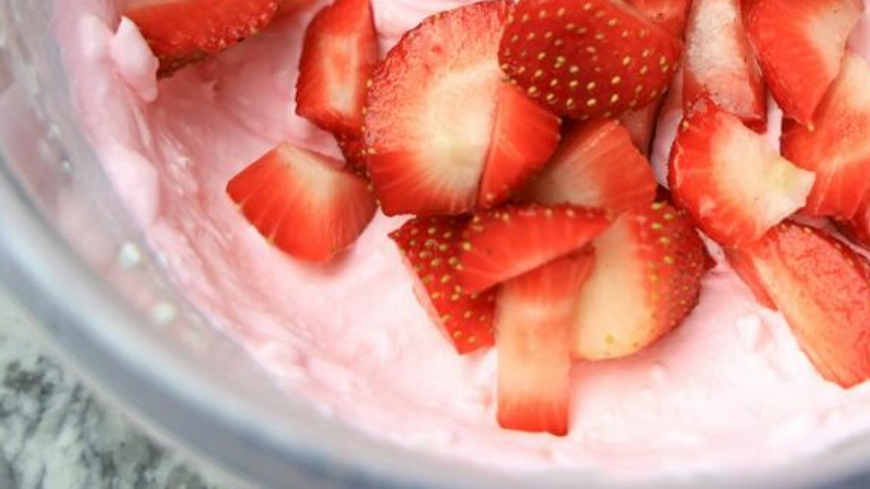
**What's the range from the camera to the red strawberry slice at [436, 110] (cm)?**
28.5 centimetres or so.

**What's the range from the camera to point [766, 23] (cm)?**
28.8 centimetres or so.

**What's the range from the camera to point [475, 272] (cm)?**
26.9 centimetres or so.

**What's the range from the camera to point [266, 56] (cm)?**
30.2 centimetres or so.

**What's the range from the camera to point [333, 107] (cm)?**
29.1 centimetres or so.

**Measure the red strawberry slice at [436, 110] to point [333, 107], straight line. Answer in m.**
About 0.016 metres.

